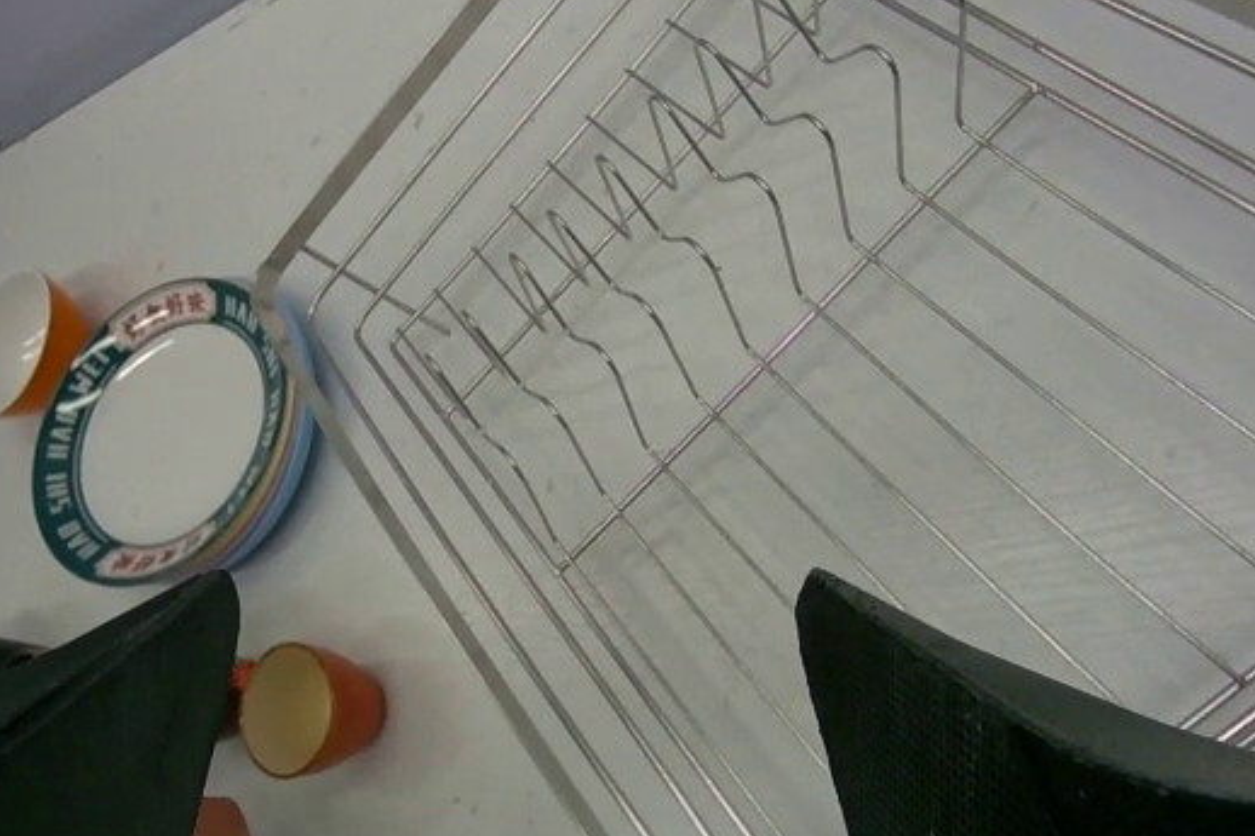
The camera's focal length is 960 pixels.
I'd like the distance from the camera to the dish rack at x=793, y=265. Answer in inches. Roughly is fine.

About 17 inches from the camera.

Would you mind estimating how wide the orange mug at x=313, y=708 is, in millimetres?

It's about 68 millimetres across.

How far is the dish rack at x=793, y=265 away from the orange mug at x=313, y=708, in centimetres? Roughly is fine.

Straight line: 30 centimetres.

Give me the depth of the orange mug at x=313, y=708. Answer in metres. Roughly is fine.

The camera is 0.45 metres from the orange mug at x=313, y=708.

